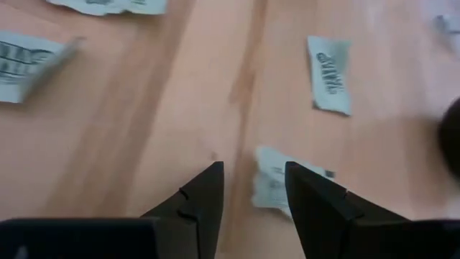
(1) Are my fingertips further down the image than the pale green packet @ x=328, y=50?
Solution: Yes.
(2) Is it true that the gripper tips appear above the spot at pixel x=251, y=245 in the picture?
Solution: Yes.
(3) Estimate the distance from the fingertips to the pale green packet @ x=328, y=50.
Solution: About 12.6 cm.
